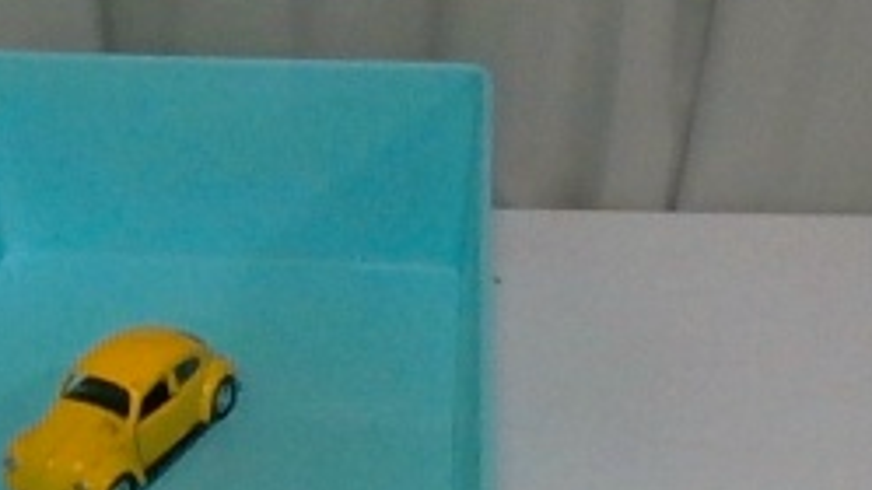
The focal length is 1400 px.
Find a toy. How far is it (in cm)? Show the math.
Position in the image: (145, 390)
Endpoints: (69, 375), (159, 468)
Apparent span = sqrt((159 - 69)^2 + (468 - 375)^2) = 129 px
Physical span ≈ 4.7 cm
Distance from the camera = focal length * physical span / apparent span = 1400 * 4.7 / 129 = 51.0 cm
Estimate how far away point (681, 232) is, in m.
0.702
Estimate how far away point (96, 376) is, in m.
0.499
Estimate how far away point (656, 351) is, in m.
0.612
